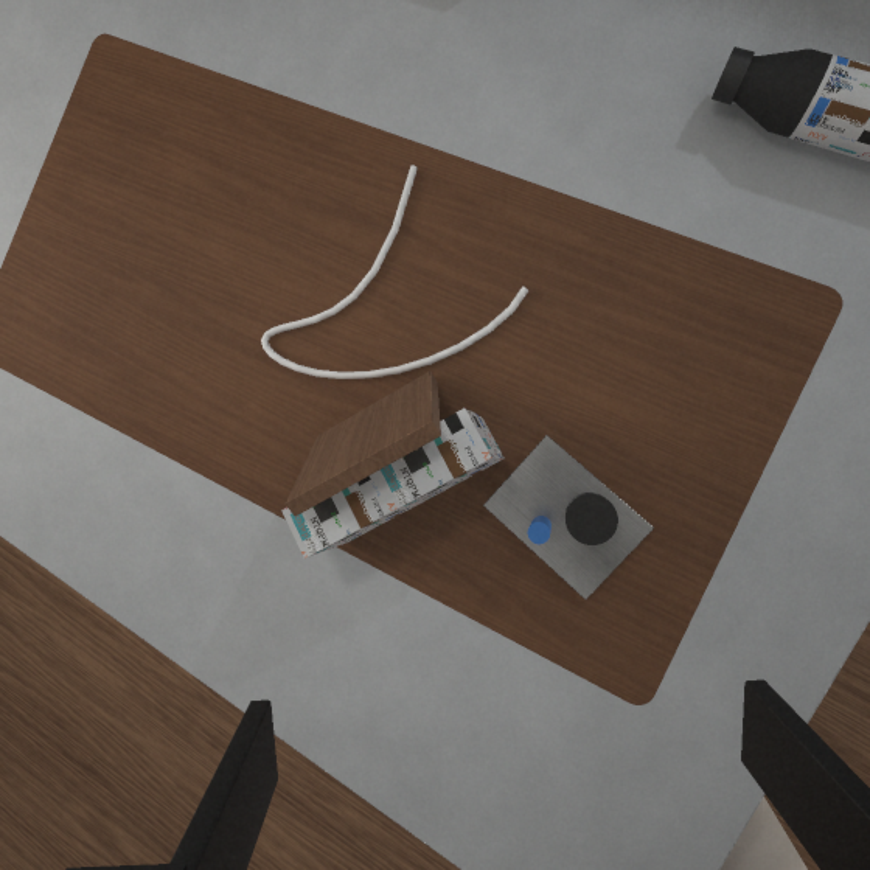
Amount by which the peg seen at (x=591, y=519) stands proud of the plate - 1.7 cm
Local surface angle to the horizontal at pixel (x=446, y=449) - 0°
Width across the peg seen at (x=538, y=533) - 1.4 cm
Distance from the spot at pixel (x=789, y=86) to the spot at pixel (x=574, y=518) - 29.2 cm
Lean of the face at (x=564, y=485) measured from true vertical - 90°
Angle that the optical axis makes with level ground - 77°
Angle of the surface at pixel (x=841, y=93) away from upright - 70°
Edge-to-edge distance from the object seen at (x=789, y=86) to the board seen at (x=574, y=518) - 24.1 cm
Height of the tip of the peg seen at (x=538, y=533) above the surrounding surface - 4.2 cm
